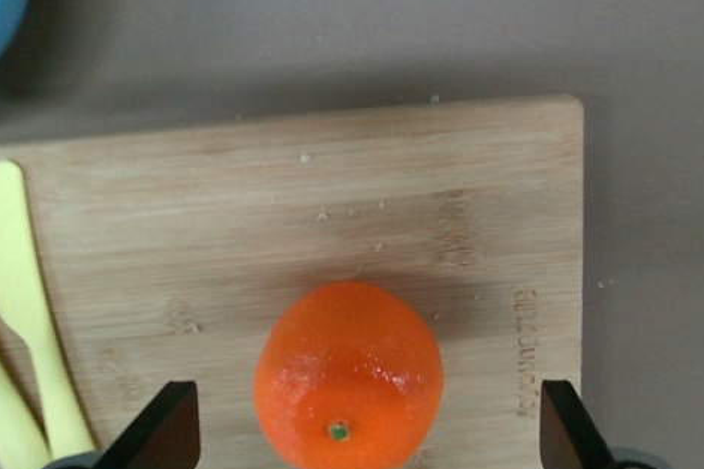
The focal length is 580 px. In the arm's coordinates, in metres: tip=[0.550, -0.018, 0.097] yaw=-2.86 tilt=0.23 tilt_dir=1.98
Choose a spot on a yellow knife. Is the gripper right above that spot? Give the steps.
Yellow knife: pixel (33, 319)
Spot straight below the gripper: (376, 255)
Error right in the picture ≈ -0.148 m
Error up in the picture ≈ -0.022 m
Picture right, in the arm's axes = (cos(yaw), sin(yaw)) = (cos(-2.86), sin(-2.86)) = (-0.961, -0.278)
Picture up, in the arm's axes = (-sin(yaw), cos(yaw)) = (0.278, -0.961)
Move = error right × picture right + error up × picture up = -0.148 × (-0.961, -0.278) + (-0.022) × (0.278, -0.961) = (0.136, 0.062) m
Target = tip + move = (0.550, -0.018) + (0.136, 0.062) = (0.686, 0.044) m
Distance to move = √(0.136² + 0.062²) = 0.149 m
Lined up (within 0.02 m)? 0.149 ≥ 0.02, so no
